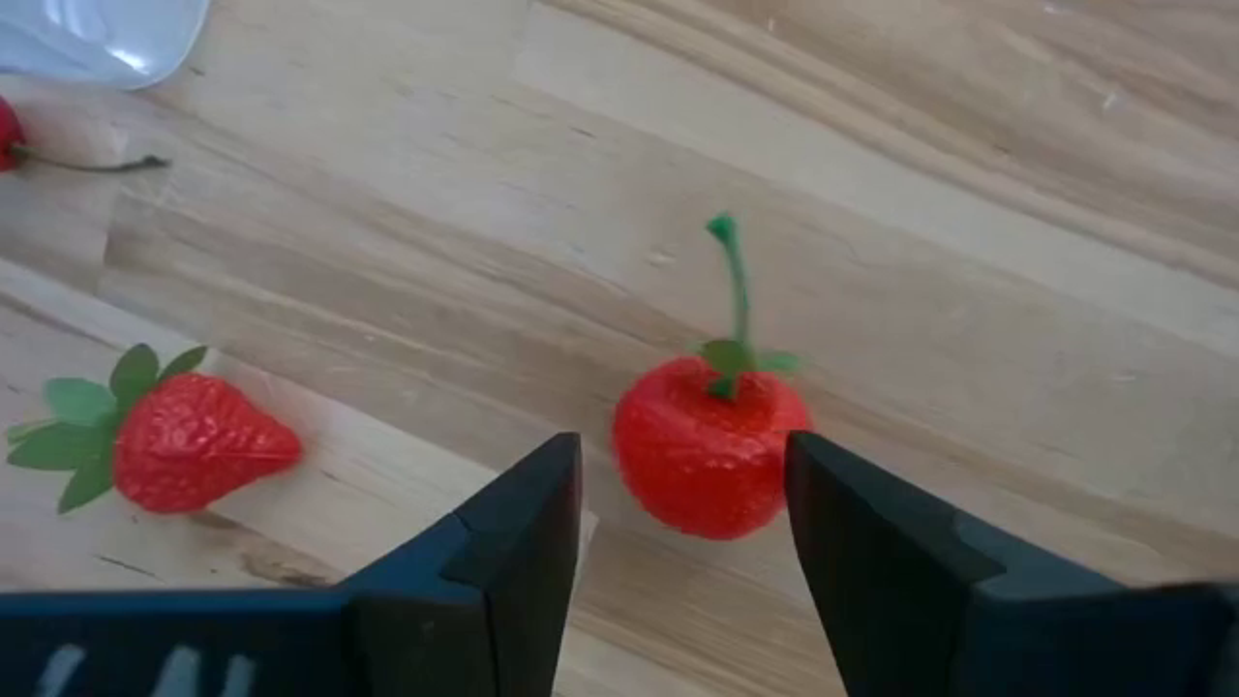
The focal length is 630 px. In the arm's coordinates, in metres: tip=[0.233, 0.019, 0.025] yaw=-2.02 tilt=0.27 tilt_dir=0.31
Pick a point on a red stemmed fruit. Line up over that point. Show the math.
Red stemmed fruit: at (707, 446)
Spot straight below the gripper: (696, 437)
Offset right in the picture ≈ 0.002 m
Offset up in the picture ≈ -0.002 m
Picture right, in the arm's axes = (cos(yaw), sin(yaw)) = (cos(-2.02), sin(-2.02)) = (-0.434, -0.901)
Picture up, in the arm's axes = (-sin(yaw), cos(yaw)) = (0.901, -0.434)
Move = offset right · picture right + offset up · picture up = 0.002 · (-0.434, -0.901) + (-0.002) · (0.901, -0.434) = (-0.003, -0.001) m
New position = tip + move = (0.233, 0.019) + (-0.003, -0.001) = (0.230, 0.018) m
Length of the move = √((-0.003)² + (-0.001)²) = 0.003 m
Lined up before the move (within 0.02 m)? 0.003 < 0.02, so yes
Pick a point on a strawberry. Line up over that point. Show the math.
Strawberry: at (173, 440)
Spot straight below the gripper: (696, 437)
Offset right in the picture ≈ -0.118 m
Offset up in the picture ≈ -0.007 m
Picture right, in the arm's axes = (cos(yaw), sin(yaw)) = (cos(-2.02), sin(-2.02)) = (-0.434, -0.901)
Picture up, in the arm's axes = (-sin(yaw), cos(yaw)) = (0.901, -0.434)
Move = offset right · picture right + offset up · picture up = -0.118 · (-0.434, -0.901) + (-0.007) · (0.901, -0.434) = (0.045, 0.109) m
New position = tip + move = (0.233, 0.019) + (0.045, 0.109) = (0.278, 0.128) m
Length of the move = √(0.045² + 0.109²) = 0.118 m
Lined up before the move (within 0.02 m)? 0.118 ≥ 0.02, so no
